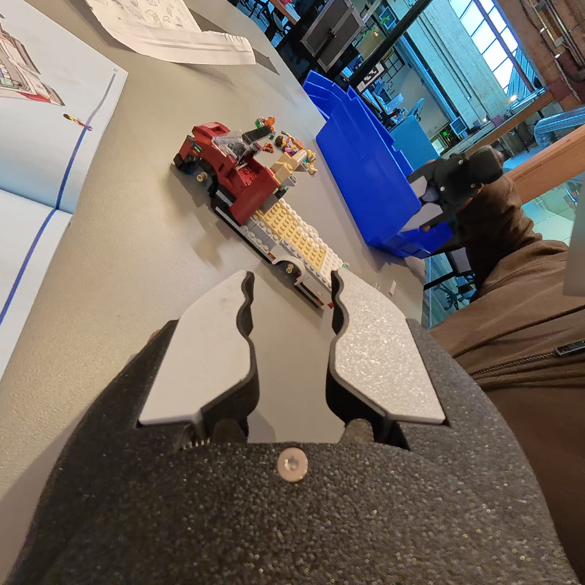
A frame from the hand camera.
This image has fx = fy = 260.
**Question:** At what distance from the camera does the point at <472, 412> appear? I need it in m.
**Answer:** 0.062 meters

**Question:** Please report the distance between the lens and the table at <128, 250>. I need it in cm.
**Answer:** 14.8 centimeters

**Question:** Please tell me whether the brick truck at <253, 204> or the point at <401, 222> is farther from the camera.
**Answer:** the point at <401, 222>

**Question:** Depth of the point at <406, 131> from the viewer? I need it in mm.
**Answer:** 857 millimeters

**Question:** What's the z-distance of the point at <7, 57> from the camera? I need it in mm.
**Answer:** 133 millimeters

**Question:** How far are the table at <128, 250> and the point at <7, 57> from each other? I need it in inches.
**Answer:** 4.4 inches

